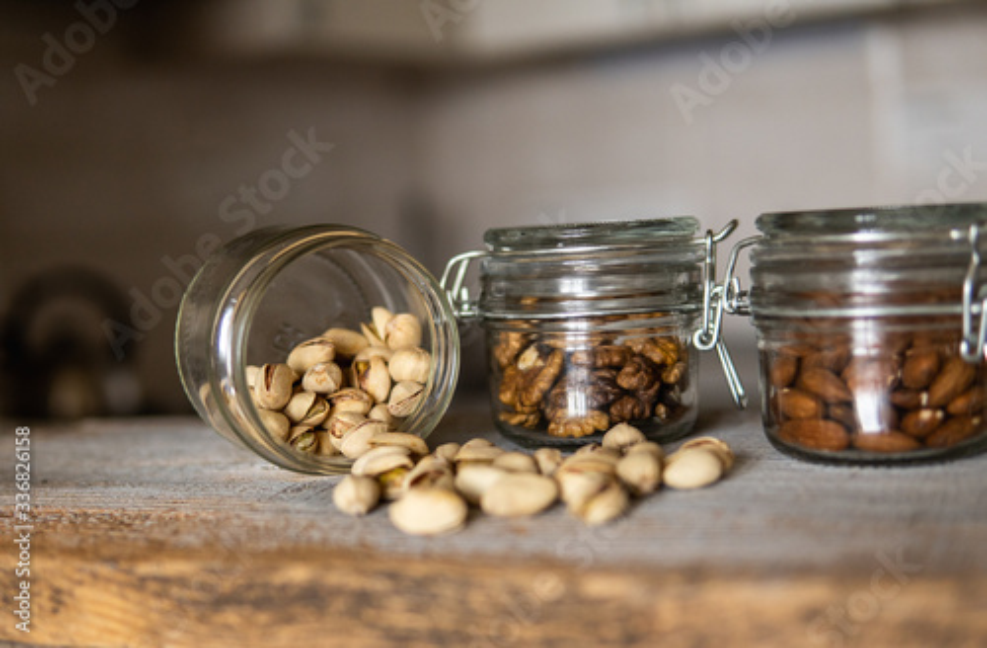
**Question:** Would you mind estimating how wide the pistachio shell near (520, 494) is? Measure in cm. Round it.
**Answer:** 1 cm wide.

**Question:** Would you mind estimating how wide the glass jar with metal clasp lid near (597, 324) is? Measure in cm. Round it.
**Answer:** 8 cm wide.

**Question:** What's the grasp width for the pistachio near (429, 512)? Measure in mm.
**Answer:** I'd say 12 mm.

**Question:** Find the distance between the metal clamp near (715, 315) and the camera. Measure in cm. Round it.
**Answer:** It's about 47 cm away.

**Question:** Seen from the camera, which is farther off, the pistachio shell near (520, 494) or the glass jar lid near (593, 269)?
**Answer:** The more distant is the glass jar lid.

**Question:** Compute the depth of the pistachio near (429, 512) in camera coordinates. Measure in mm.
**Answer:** Its depth is about 384 mm.

